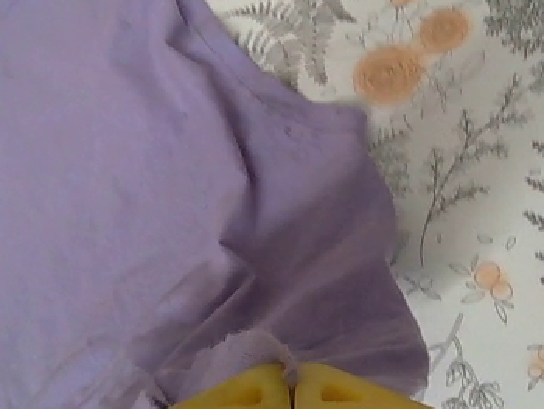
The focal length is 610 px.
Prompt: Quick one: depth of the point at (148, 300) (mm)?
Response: roughly 361 millimetres

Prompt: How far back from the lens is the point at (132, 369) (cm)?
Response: roughly 34.6 centimetres

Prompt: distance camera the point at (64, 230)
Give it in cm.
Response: roughly 40.1 centimetres

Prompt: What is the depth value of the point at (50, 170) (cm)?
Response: roughly 42.1 centimetres

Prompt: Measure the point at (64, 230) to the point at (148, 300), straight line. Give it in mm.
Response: roughly 85 millimetres

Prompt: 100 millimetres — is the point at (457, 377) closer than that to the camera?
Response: nope

